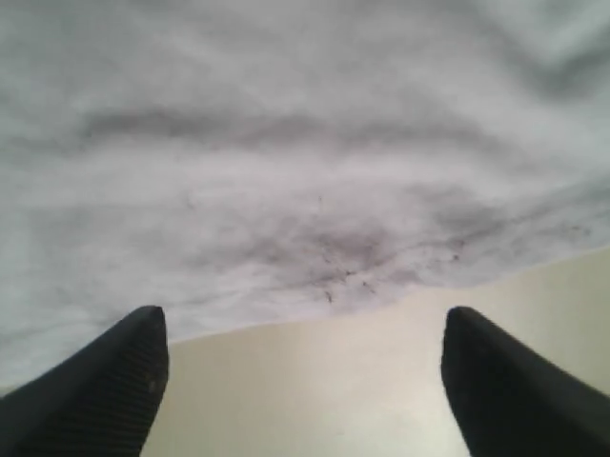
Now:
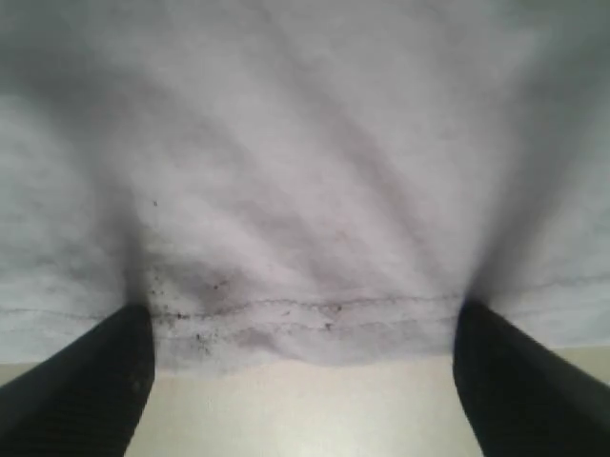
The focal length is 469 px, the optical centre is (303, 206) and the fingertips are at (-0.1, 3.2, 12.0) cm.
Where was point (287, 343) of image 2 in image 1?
[428, 275]
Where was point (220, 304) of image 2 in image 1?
[376, 258]
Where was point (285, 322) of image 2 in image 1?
[424, 260]
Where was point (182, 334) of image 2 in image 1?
[353, 285]
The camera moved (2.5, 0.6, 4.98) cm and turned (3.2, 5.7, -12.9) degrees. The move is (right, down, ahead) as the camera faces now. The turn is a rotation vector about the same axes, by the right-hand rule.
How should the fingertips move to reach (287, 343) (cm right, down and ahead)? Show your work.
Match in image 1: (428, 275)
Lens distortion: small
Without the rotation = (428, 275) rotated by (-3.2, -5.7, 12.9) degrees = (359, 321)
Parallax in x = 359 - 287 = 72 px
Pixels from centre = 359 - 303 = 56 px
Depth = (focal length * move right - pixels from centre * move ahead) / parallax = (469 * 2.5 - 56 * 4.98) / 72 = (1172.5 - 278.88) / 72 = 893.62 / 72 = 12.4 cm
Right of the camera = (x - centre x) * depth / focal length = (287 - 303) * 12.4 / 469 = -0.4 cm
Down from the camera = (y - centre y) * depth / focal length = (343 - 206) * 12.4 / 469 = 3.6 cm
From the fingertips = (right, down, depth) - fingertips = (-0.4, 3.6, 12.4) - (-0.1, 3.2, 12.0) = (-0.3, 0.4, 0.4) cm
Between the fingers? yes
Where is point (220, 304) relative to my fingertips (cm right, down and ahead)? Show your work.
Match in image 1: (376, 258)
Lens distortion: small
Without the rotation = (376, 258) rotated by (-3.2, -5.7, 12.9) degrees = (313, 294)
Parallax in x = 313 - 220 = 93 px
Pixels from centre = 313 - 303 = 10 px
Depth = (focal length * move right - pixels from centre * move ahead) / parallax = (469 * 2.5 - 10 * 4.98) / 93 = (1172.5 - 49.8) / 93 = 1122.7 / 93 = 12.1 cm
Right of the camera = (x - centre x) * depth / focal length = (220 - 303) * 12.1 / 469 = -2.1 cm
Down from the camera = (y - centre y) * depth / focal length = (304 - 206) * 12.1 / 469 = 2.5 cm
From the fingertips = (right, down, depth) - fingertips = (-2.1, 2.5, 12.1) - (-0.1, 3.2, 12.0) = (-2.0, -0.7, 0.1) cm
Between the fingers? maybe
